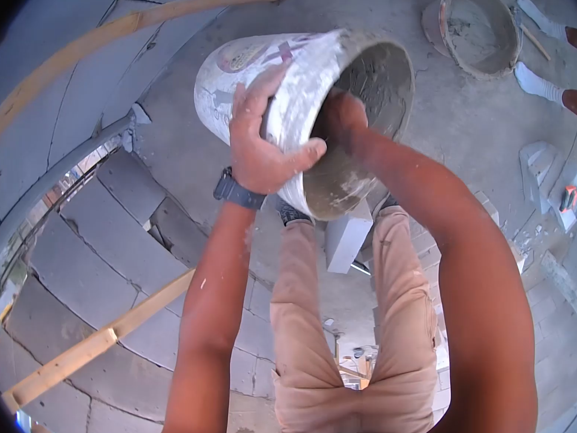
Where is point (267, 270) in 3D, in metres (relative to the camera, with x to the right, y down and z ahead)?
(-0.110, 0.274, 1.149)

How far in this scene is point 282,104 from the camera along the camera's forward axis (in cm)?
22.7

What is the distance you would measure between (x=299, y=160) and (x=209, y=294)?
197 millimetres

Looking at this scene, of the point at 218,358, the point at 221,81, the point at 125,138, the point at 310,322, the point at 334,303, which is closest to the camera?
the point at 218,358

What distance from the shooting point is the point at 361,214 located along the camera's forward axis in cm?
64.2

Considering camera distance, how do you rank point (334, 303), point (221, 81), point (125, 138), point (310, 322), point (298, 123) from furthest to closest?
point (334, 303)
point (125, 138)
point (310, 322)
point (221, 81)
point (298, 123)

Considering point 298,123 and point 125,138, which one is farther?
point 125,138

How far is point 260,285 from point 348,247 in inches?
24.14

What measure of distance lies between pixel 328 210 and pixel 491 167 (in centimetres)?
80.4

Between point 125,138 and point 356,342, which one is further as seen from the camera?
point 356,342

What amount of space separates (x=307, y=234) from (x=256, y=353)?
0.604m

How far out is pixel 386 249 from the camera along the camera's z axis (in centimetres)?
67.4

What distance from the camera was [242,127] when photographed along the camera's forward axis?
0.236m

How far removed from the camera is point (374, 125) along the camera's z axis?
44.8cm

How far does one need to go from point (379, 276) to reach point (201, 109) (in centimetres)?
68.4

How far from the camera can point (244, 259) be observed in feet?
0.985

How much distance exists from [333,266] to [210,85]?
640 mm

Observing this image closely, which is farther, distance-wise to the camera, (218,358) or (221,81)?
(221,81)

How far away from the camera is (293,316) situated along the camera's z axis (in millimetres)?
534

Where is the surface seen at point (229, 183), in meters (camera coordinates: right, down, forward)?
(-0.072, -0.040, 0.270)

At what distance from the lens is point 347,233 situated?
643mm

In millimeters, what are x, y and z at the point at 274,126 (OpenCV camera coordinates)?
(-16, -100, 242)

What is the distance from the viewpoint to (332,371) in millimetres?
457
